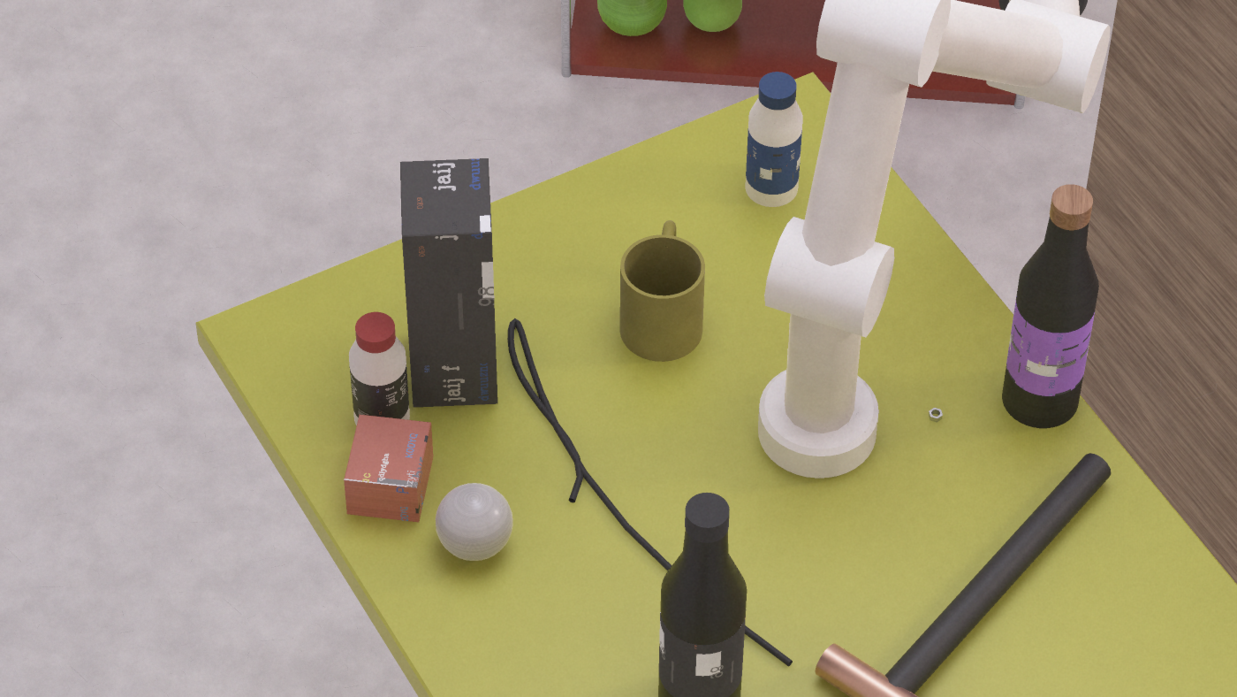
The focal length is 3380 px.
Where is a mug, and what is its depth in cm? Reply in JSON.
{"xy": [662, 296], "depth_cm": 260.9}
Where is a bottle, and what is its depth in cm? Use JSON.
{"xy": [1053, 317], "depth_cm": 252.4}
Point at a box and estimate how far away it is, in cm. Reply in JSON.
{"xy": [449, 281], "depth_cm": 252.2}
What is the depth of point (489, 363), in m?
2.598
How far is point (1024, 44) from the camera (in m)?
2.495
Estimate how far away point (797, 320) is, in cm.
249.5
